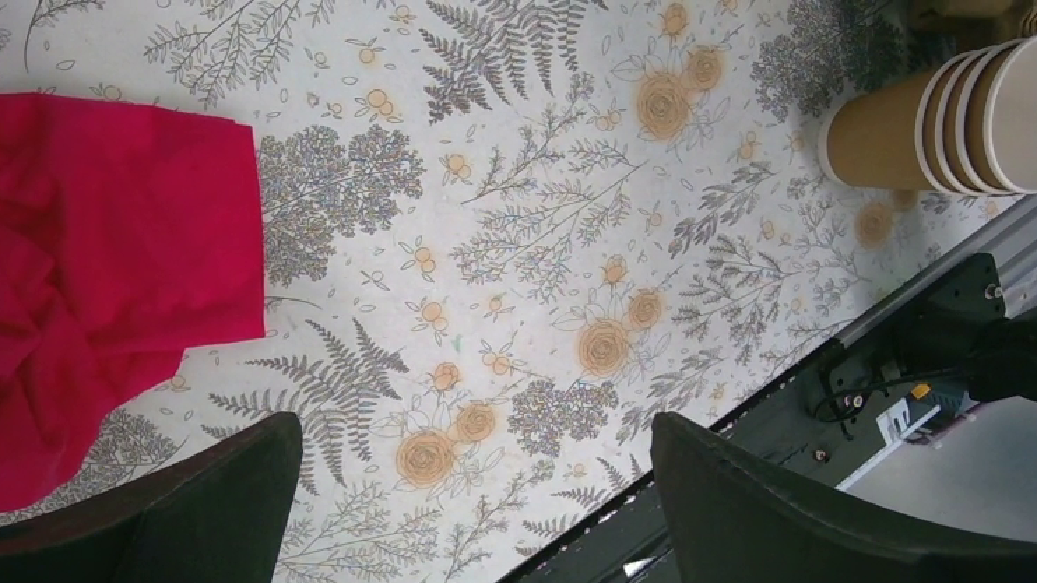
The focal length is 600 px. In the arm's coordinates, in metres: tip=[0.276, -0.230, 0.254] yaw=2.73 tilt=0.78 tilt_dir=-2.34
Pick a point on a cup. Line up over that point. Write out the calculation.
Cup: at (1026, 133)
Going straight down, the gripper lands at: (360, 315)
Error right in the image ≈ 0.366 m
Error up in the image ≈ 0.107 m
Image right, in the arm's axes = (cos(yaw), sin(yaw)) = (cos(2.73), sin(2.73)) = (-0.916, 0.400)
Image up, in the arm's axes = (-sin(yaw), cos(yaw)) = (-0.400, -0.916)
Move = error right × image right + error up × image up = 0.366 × (-0.916, 0.400) + 0.107 × (-0.400, -0.916) = (-0.378, 0.048) m
New position = tip + move = (0.276, -0.230) + (-0.378, 0.048) = (-0.102, -0.182) m
Distance to move = √((-0.378)² + 0.048²) = 0.381 m
Lined up before moving (within 0.02 m)? 0.381 ≥ 0.02, so no
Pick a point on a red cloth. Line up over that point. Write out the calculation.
Red cloth: at (78, 213)
Going straight down, the gripper lands at: (360, 315)
Error right in the image ≈ -0.141 m
Error up in the image ≈ 0.060 m
Image right, in the arm's axes = (cos(yaw), sin(yaw)) = (cos(2.73), sin(2.73)) = (-0.916, 0.400)
Image up, in the arm's axes = (-sin(yaw), cos(yaw)) = (-0.400, -0.916)
Move = error right × image right + error up × image up = -0.141 × (-0.916, 0.400) + 0.060 × (-0.400, -0.916) = (0.105, -0.111) m
New position = tip + move = (0.276, -0.230) + (0.105, -0.111) = (0.381, -0.341) m
Distance to move = √(0.105² + (-0.111)²) = 0.153 m
Lined up before moving (within 0.02 m)? 0.153 ≥ 0.02, so no
